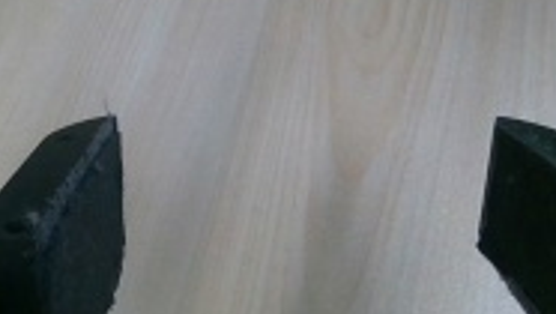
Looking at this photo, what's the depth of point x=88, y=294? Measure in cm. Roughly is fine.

Approximately 8 cm.

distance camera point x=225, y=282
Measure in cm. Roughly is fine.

Somewhere near 17 cm.

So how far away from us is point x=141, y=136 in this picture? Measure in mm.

Looks like 193 mm.

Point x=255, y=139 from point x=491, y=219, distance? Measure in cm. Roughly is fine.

Just about 10 cm.

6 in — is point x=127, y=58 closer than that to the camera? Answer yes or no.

No.

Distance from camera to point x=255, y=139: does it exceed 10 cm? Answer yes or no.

Yes.

